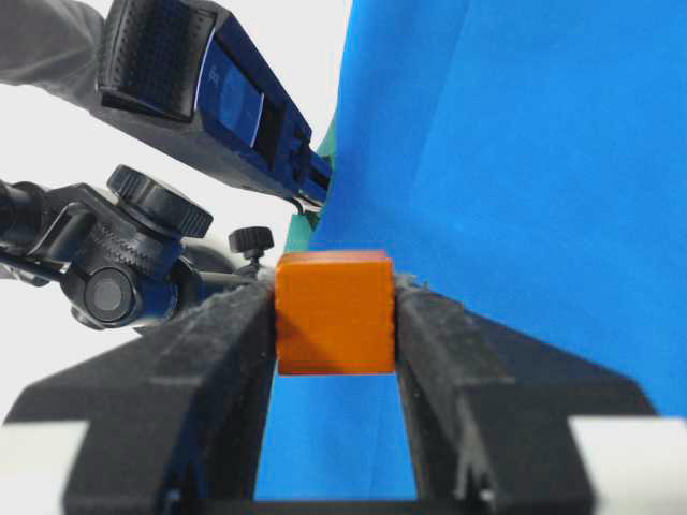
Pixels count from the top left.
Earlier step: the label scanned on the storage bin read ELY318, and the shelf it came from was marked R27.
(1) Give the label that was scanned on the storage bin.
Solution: The storage bin's label was ELY318.
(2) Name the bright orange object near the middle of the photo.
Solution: A cube-shaped block
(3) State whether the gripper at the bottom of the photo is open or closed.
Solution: The gripper is closed on an orange cube.
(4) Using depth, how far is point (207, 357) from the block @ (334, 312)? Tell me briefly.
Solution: The distance separating point (207, 357) and the block @ (334, 312) is roughly 36 millimetres.
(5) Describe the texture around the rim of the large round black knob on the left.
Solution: Ridged, with fine grooves
